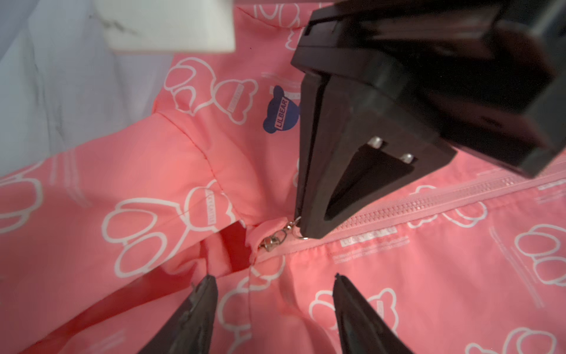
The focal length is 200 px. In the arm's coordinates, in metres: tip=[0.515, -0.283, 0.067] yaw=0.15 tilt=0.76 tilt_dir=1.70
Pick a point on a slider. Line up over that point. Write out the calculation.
Slider: at (269, 243)
Where the gripper would land: (280, 275)
Error right in the image ≈ -0.007 m
Error up in the image ≈ 0.018 m
Image right, in the arm's axes = (cos(yaw), sin(yaw)) = (cos(0.15), sin(0.15)) = (0.989, 0.149)
Image up, in the arm's axes = (-sin(yaw), cos(yaw)) = (-0.149, 0.989)
Move = error right · image right + error up · image up = -0.007 · (0.989, 0.149) + 0.018 · (-0.149, 0.989) = (-0.010, 0.017) m
New position = tip + move = (0.515, -0.283) + (-0.010, 0.017) = (0.505, -0.266) m
Distance to move = √((-0.010)² + 0.017²) = 0.01972 m
Lined up before the move (within 0.02 m)? 0.01972 < 0.02, so yes
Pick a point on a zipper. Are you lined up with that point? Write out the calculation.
Zipper: at (429, 199)
Where the gripper would land: (280, 275)
Error right in the image ≈ 0.108 m
Error up in the image ≈ 0.045 m
Image right, in the arm's axes = (cos(yaw), sin(yaw)) = (cos(0.15), sin(0.15)) = (0.989, 0.149)
Image up, in the arm's axes = (-sin(yaw), cos(yaw)) = (-0.149, 0.989)
Move = error right · image right + error up · image up = 0.108 · (0.989, 0.149) + 0.045 · (-0.149, 0.989) = (0.100, 0.061) m
New position = tip + move = (0.515, -0.283) + (0.100, 0.061) = (0.615, -0.222) m
Distance to move = √(0.100² + 0.061²) = 0.117 m
Lined up (within 0.02 m)? 0.117 ≥ 0.02, so no
